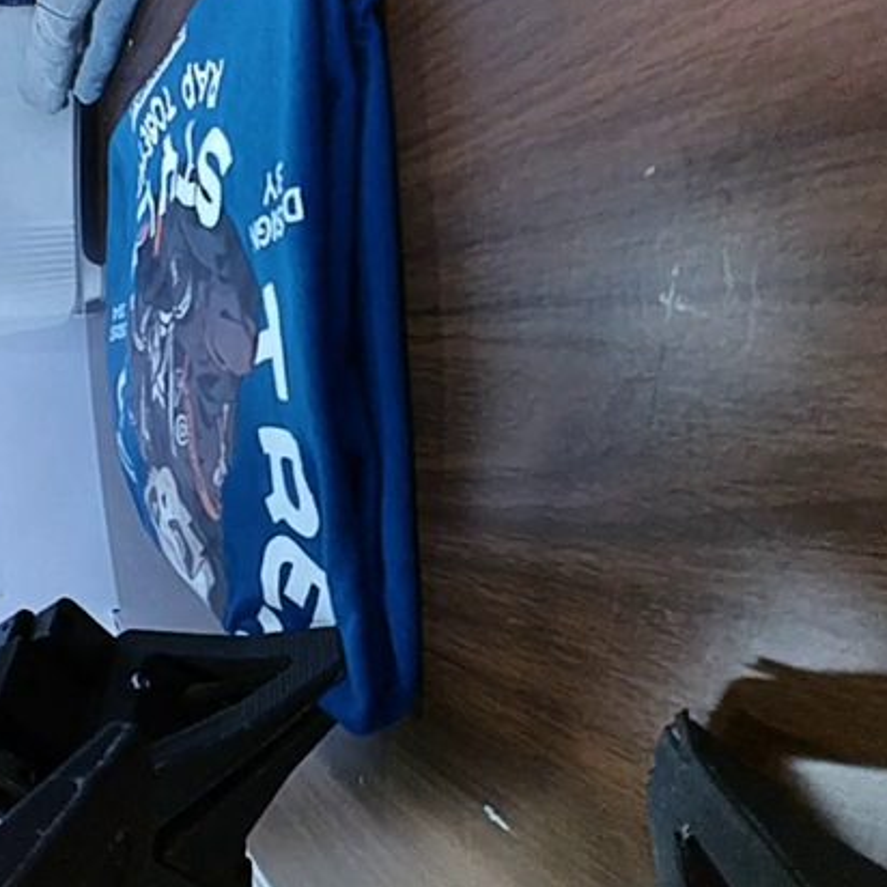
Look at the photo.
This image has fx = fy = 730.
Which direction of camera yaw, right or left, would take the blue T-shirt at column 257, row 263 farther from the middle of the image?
right

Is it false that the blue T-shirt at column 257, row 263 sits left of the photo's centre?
no

